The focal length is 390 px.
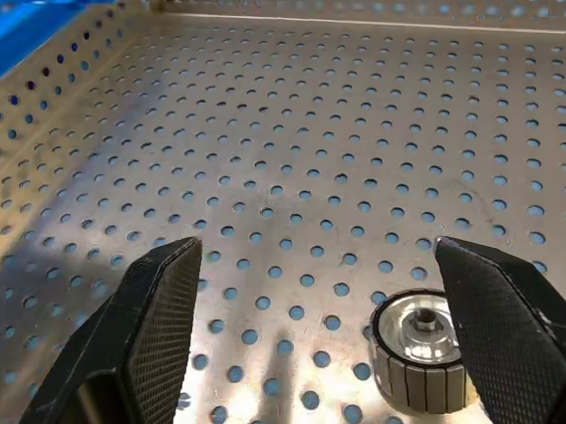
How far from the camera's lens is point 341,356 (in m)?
0.153

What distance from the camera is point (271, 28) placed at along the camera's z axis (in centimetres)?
31.1

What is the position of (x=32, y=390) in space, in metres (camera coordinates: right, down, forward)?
(-0.096, 0.069, 0.146)

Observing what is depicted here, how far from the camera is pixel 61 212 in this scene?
0.217 m

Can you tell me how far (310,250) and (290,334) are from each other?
0.137 ft

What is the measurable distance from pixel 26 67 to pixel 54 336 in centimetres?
17.6

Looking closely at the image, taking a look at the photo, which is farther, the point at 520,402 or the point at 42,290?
the point at 42,290

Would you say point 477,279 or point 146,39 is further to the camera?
point 146,39

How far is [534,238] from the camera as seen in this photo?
6.96 inches

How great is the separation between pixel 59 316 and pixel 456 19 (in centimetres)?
31.4

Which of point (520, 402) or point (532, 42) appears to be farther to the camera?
point (532, 42)

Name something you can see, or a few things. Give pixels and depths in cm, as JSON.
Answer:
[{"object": "roller", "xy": [421, 347], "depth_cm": 13.7}]

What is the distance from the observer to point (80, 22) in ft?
0.901

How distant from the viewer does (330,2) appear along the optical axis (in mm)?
301

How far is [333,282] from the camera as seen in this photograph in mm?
174

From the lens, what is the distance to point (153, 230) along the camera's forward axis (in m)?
0.203

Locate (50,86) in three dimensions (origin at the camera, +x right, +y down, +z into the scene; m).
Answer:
(-0.160, -0.087, 0.262)

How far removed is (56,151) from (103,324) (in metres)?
0.228
